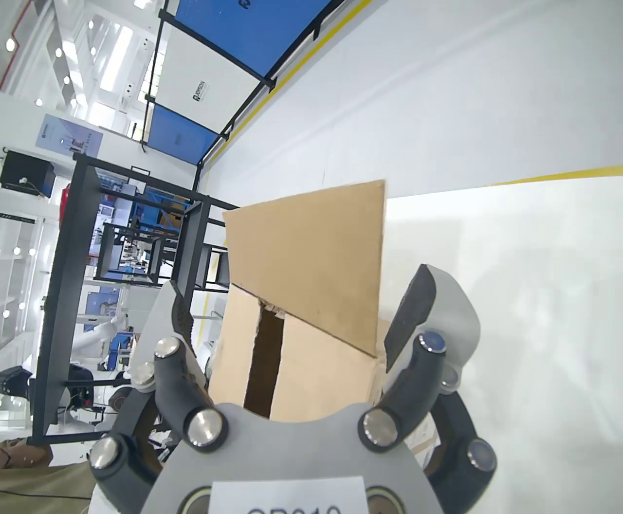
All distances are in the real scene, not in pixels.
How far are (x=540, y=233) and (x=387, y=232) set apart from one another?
180 millimetres

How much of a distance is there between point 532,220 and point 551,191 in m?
0.03

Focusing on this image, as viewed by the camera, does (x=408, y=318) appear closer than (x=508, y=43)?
Yes

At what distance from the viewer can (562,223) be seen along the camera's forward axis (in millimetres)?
205

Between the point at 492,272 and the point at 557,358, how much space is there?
0.302 feet

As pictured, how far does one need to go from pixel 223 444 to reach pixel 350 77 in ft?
6.50

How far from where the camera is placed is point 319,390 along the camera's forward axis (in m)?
0.19

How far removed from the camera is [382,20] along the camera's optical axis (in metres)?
1.42

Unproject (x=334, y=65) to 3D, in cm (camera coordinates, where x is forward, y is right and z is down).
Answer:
(175.7, 21.0, -144.0)

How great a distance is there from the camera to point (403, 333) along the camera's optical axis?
0.08 meters

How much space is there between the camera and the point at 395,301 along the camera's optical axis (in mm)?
329

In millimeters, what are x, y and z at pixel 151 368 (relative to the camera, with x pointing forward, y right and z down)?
(74, -49, 37)

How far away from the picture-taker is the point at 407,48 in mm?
1223

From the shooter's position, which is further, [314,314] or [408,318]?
[314,314]

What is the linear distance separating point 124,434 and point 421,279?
0.11 m

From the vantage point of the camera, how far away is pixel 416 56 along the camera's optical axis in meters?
1.16

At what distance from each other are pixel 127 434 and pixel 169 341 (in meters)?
0.03

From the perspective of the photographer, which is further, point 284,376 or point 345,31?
point 345,31

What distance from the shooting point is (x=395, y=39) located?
4.264 ft

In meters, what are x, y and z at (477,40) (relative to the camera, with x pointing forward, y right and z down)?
(0.915, 0.731, -0.907)

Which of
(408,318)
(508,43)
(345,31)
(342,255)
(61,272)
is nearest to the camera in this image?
(408,318)

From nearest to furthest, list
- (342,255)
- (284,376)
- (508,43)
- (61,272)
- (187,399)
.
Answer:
(187,399), (342,255), (284,376), (61,272), (508,43)

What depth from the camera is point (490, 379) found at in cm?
22.9
